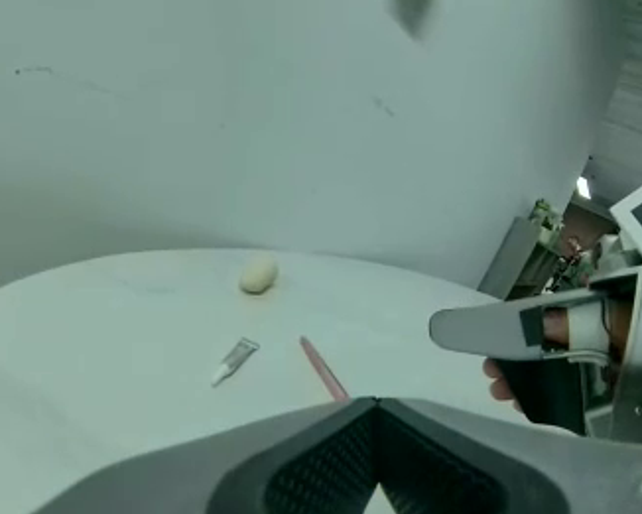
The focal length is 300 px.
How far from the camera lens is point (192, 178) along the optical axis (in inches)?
15.98

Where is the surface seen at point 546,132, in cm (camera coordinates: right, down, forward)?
(89.4, -51.1, 93.2)

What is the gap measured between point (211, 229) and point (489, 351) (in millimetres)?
419

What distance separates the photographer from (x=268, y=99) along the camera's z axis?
40.7 cm

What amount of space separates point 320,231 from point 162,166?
0.299 meters

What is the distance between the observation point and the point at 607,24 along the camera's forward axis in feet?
2.796

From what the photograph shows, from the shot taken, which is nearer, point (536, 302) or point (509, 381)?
point (536, 302)

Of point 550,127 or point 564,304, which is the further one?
point 550,127

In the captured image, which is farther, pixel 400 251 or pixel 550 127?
pixel 550 127

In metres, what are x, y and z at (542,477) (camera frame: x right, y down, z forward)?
(0.044, 0.047, 0.043)

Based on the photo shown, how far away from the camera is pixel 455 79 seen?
565 millimetres

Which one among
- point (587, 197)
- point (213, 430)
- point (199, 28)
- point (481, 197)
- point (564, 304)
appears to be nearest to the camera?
point (564, 304)

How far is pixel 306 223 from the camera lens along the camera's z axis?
1.802ft

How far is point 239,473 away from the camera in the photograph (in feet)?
0.188

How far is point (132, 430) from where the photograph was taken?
17.0 centimetres

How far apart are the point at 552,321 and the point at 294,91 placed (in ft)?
1.449

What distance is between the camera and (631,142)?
6.422ft

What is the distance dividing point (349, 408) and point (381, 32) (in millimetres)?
557

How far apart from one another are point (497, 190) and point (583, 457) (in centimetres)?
105.2

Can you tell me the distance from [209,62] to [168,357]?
0.351 meters

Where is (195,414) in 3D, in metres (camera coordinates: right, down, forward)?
(-0.094, 0.114, 0.201)

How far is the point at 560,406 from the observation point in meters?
0.129

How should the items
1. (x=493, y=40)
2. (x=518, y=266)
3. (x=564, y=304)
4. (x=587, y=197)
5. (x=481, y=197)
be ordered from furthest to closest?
(x=587, y=197)
(x=518, y=266)
(x=481, y=197)
(x=493, y=40)
(x=564, y=304)
